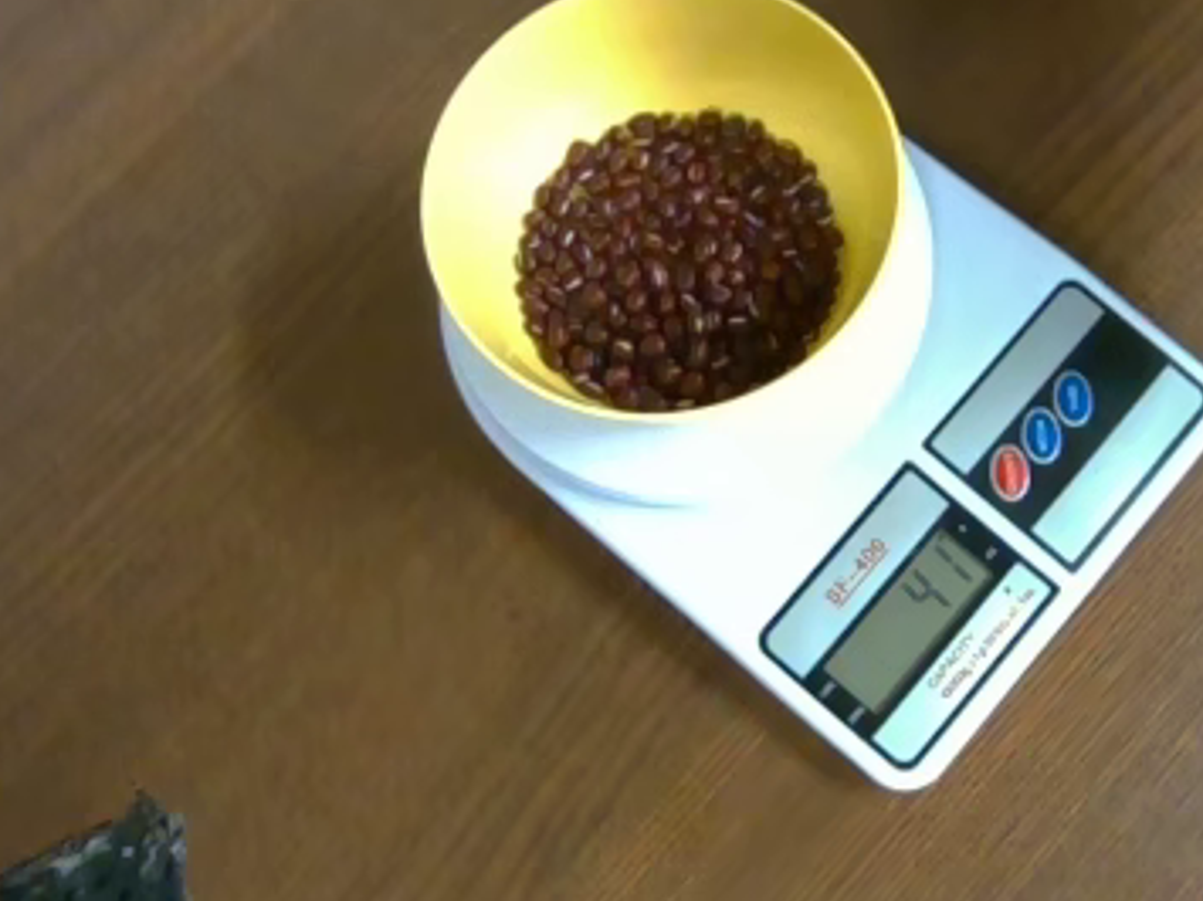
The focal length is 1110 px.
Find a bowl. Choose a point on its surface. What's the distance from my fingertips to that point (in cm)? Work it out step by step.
Where the fingertips would meet: at (699, 893), depth: about 9.5 cm
Bowl: at (659, 42), depth: about 29.8 cm
Ahead = object depth - fingertip depth = 29.8 - 9.5 = 20.3 cm
Right of the fingertips: about -1.3 cm
Down from the fingertips: about -15.9 cm
Straight-line distance = sqrt(ahead^2 + right^2 + down^2) = sqrt(20.3^2 + (-1.3)^2 + (-15.9)^2) = 25.8 cm
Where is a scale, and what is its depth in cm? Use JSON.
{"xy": [886, 580], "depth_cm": 30.8}
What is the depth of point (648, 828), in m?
0.317
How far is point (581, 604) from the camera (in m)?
0.334
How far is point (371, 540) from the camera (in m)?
0.344
